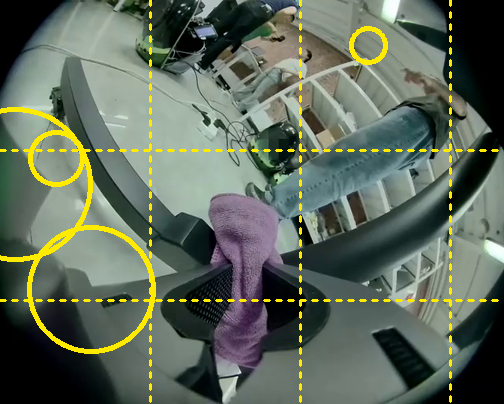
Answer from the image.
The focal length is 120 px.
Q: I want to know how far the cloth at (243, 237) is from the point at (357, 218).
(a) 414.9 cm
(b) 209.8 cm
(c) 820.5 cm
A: (b) 209.8 cm
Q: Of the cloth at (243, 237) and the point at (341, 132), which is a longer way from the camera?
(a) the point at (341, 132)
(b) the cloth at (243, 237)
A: (a) the point at (341, 132)
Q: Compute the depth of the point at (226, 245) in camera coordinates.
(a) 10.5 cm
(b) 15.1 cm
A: (a) 10.5 cm
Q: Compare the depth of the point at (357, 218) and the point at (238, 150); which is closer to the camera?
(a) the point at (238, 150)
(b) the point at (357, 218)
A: (a) the point at (238, 150)
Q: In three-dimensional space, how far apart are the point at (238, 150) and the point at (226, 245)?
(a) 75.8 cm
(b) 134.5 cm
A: (a) 75.8 cm
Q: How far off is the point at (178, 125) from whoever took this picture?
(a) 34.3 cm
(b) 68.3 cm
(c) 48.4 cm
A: (a) 34.3 cm
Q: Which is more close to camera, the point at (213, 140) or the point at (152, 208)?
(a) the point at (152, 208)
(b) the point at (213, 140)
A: (a) the point at (152, 208)
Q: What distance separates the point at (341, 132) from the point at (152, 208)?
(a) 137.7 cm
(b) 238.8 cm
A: (a) 137.7 cm
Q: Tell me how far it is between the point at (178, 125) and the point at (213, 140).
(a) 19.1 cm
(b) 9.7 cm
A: (a) 19.1 cm
